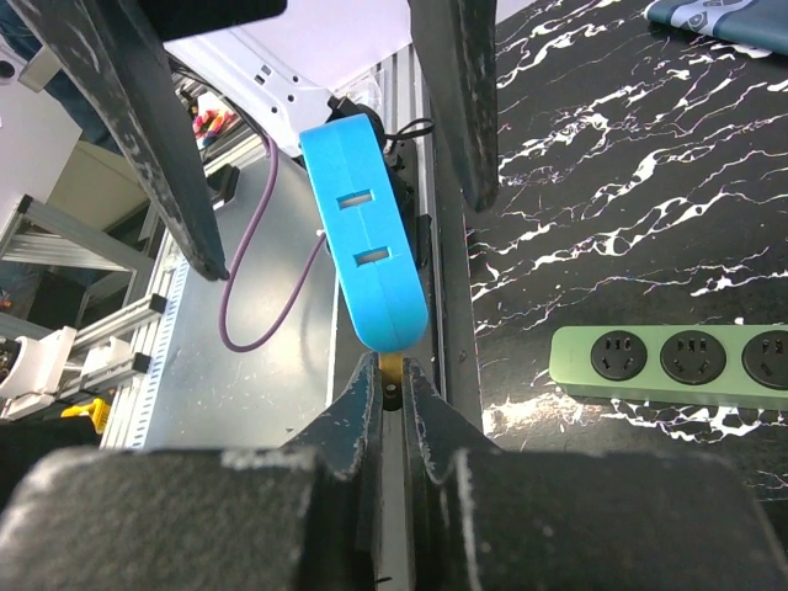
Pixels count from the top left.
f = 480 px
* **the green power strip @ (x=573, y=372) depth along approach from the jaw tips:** 102 millimeters.
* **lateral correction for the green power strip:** Right by 128 millimeters.
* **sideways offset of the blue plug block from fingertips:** Left by 5 millimeters.
